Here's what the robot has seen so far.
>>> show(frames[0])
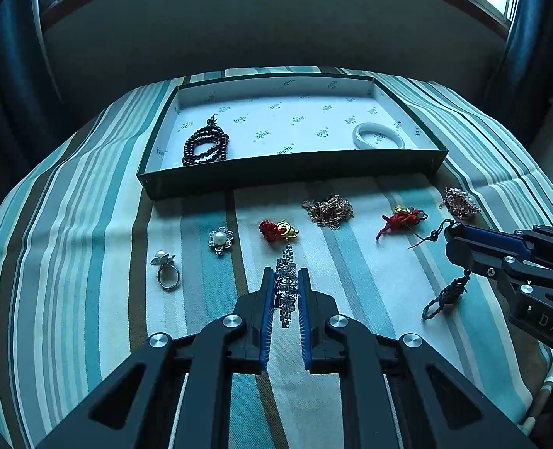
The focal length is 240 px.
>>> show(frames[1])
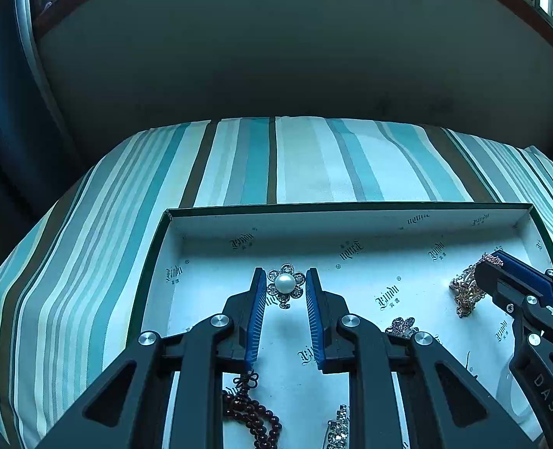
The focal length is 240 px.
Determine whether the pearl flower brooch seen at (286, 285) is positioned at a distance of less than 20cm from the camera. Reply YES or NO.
YES

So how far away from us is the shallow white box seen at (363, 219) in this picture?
Maybe 14.8cm.

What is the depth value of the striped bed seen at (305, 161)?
Maybe 23.0cm.

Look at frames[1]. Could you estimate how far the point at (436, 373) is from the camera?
Roughly 4.5cm.

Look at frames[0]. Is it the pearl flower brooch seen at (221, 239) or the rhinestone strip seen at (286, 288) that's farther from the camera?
It's the pearl flower brooch.

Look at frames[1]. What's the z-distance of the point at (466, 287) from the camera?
11.8cm or so.

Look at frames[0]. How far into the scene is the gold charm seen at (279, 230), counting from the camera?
17.9cm.

